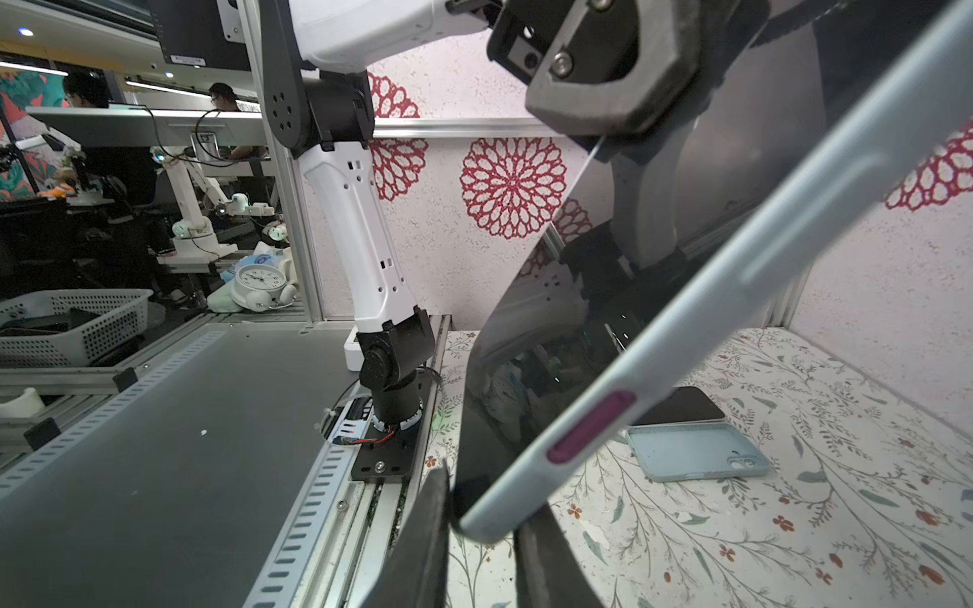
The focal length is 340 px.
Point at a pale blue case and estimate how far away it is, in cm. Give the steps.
Pixel: (697, 450)
Endpoints: (635, 454), (755, 446)
Size in the image = √((755 - 635)² + (454 - 446)²) = 120 px
True size ≈ 15.6 cm
Depth = focal length × true size / size in the image = 340 × 15.6 / 120 = 44.2 cm
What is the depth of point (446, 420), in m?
0.483
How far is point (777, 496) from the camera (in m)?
0.373
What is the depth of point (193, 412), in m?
0.501
